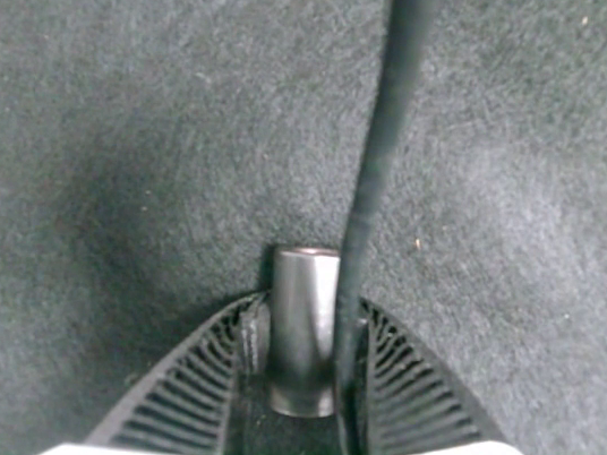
> From the camera, how far is pixel (540, 189)?
A: 8.8 inches
B: 18.6 inches
C: 4.2 inches
C
> Pixel (162, 263) to pixel (160, 76), how far?
A: 1.8 inches
B: 1.3 inches
A
> Compute the norm of the vector from pixel (540, 189) to pixel (409, 421).
A: 21.8 inches
B: 10.2 inches
C: 2.2 inches
D: 4.8 inches
C
> Along the viewing direction, how far away is pixel (161, 341)?
A: 10.8 inches
B: 22.9 inches
C: 5.1 inches
D: 2.4 inches
C
